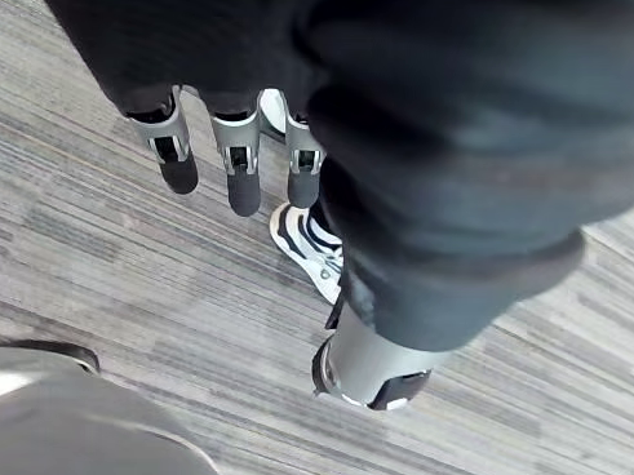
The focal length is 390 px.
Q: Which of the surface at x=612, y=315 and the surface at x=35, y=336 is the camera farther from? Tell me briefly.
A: The surface at x=612, y=315 is the farther one.
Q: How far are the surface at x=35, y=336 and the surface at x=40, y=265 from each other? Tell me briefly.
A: About 99 mm, straight-line.
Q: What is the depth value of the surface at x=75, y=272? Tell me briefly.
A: Roughly 538 mm.
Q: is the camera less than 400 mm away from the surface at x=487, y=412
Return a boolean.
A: false
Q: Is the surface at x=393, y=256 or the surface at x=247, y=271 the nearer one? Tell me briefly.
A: Should be the surface at x=393, y=256.
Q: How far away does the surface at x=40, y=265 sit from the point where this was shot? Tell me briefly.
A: It's roughly 523 mm from the lens.
